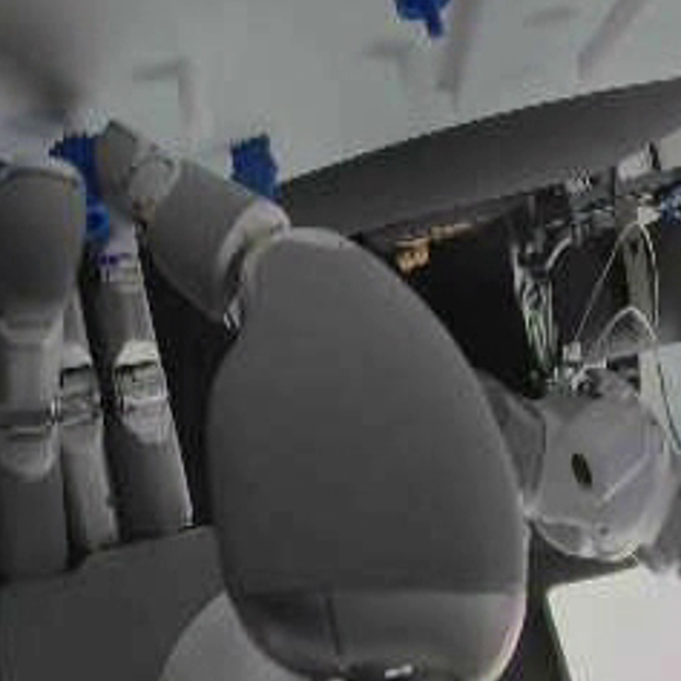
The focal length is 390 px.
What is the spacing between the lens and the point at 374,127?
19.1 centimetres

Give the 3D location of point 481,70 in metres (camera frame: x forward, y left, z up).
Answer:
(0.141, -0.062, 0.082)

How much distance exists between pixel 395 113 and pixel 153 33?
12.7cm

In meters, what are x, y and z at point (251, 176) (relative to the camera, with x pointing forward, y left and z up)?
(0.162, 0.037, 0.058)

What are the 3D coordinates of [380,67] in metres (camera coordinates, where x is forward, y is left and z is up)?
(0.131, -0.020, 0.078)

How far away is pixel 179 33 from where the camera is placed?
3.15 inches

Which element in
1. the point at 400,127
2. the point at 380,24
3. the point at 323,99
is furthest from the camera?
the point at 400,127

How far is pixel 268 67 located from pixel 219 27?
28 millimetres

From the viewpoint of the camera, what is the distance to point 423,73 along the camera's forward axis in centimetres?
14.4

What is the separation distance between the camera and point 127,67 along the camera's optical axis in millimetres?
84

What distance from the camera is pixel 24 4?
1.85 inches

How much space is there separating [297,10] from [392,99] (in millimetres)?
82

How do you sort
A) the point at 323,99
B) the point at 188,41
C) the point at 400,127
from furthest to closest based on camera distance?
1. the point at 400,127
2. the point at 323,99
3. the point at 188,41

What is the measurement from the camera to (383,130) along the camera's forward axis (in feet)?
0.65

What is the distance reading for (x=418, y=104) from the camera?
17.4cm

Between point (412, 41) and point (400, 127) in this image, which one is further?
point (400, 127)

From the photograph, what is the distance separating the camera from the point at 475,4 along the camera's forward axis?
0.10 metres

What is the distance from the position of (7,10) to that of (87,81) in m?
0.04

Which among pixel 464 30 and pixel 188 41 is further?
pixel 464 30

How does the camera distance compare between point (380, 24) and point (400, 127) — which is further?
point (400, 127)

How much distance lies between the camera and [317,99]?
14.4 cm

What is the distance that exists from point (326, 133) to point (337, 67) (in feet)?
0.19
